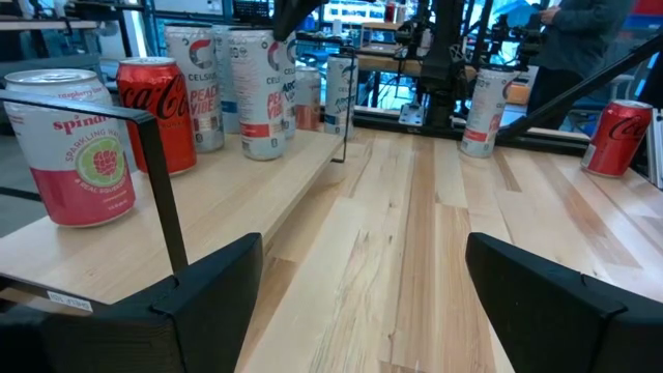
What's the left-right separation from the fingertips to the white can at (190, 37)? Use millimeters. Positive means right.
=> -176
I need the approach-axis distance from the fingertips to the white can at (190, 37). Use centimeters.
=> 31.9
